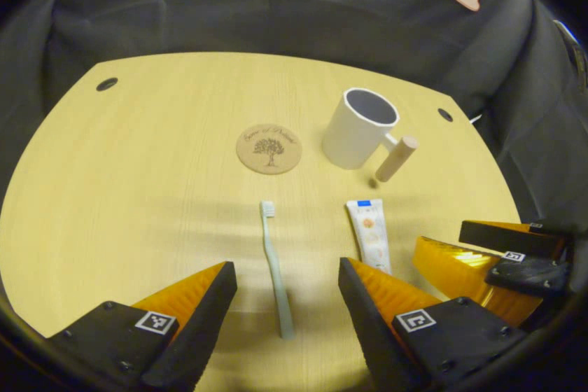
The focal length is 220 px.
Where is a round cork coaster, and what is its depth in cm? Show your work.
Position in the image: (268, 144)
Edges: (236, 149), (301, 149)
Apparent span = 301 - 236 = 65 px
Physical span ≈ 9.8 cm
Depth = focal length · physical span / apparent span = 220 · 9.8 / 65 = 33.2 cm
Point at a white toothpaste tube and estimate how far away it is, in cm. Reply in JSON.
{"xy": [367, 215], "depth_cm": 25.5}
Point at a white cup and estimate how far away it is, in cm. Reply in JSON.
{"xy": [365, 120], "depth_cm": 24.5}
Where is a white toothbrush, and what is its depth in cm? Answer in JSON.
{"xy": [287, 331], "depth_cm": 16.9}
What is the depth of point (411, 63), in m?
0.606
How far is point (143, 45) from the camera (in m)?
0.537
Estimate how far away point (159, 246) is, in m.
0.211
